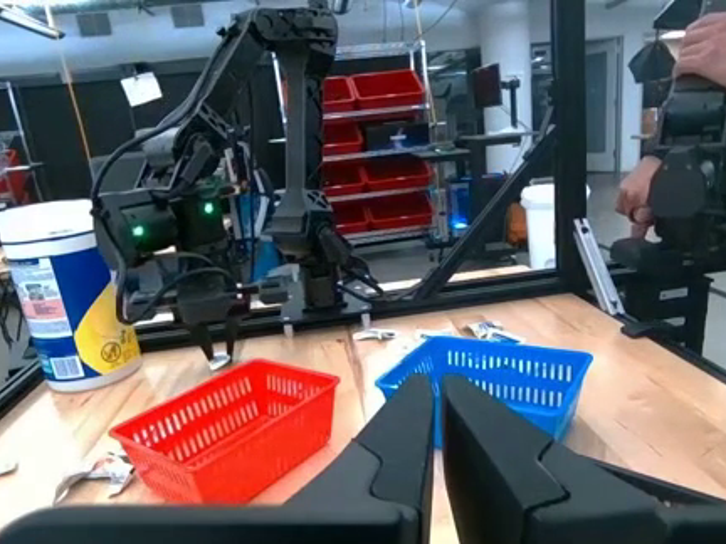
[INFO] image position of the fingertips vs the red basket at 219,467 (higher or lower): higher
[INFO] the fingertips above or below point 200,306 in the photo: below
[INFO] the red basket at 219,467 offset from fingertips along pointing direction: 0.215 metres
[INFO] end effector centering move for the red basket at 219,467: 0.128 metres left, then 0.175 metres down
